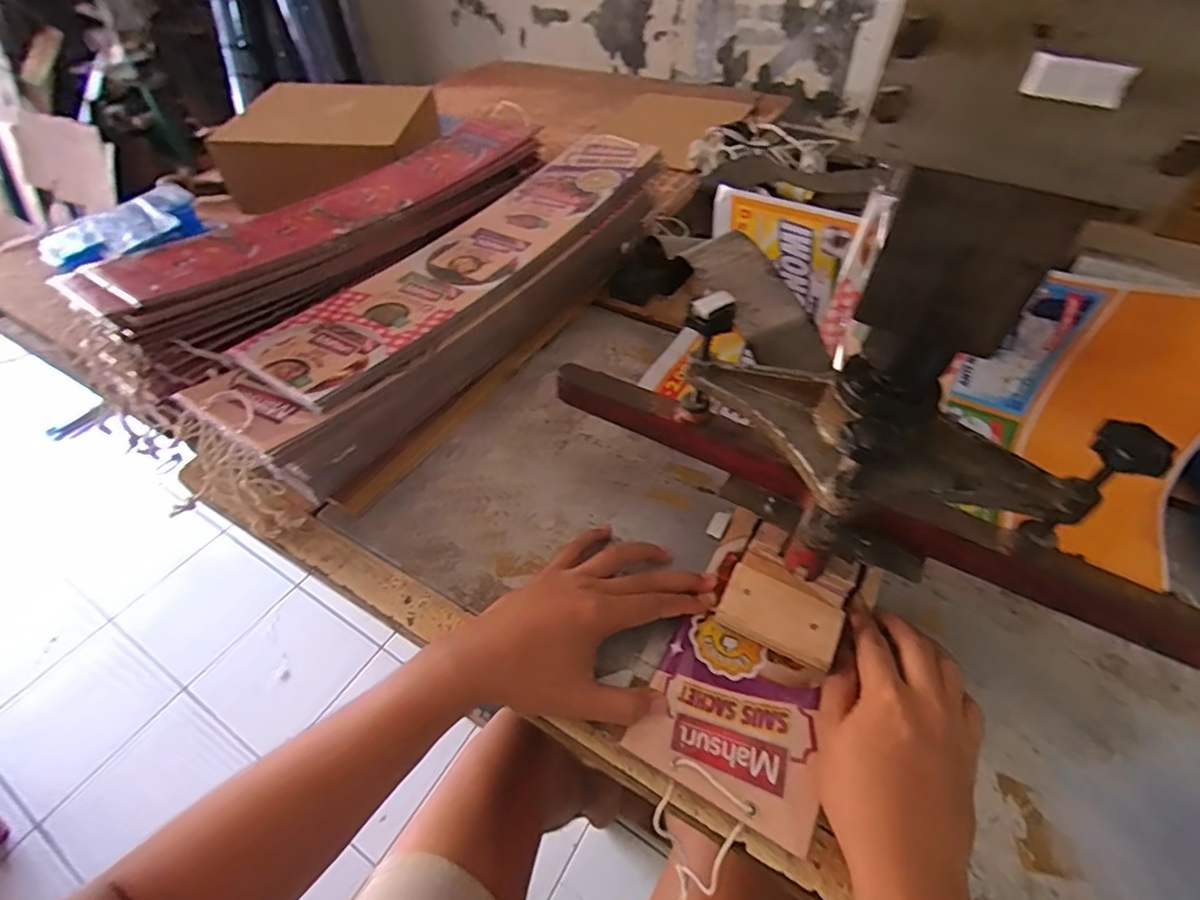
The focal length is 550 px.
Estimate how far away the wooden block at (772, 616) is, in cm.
38.9
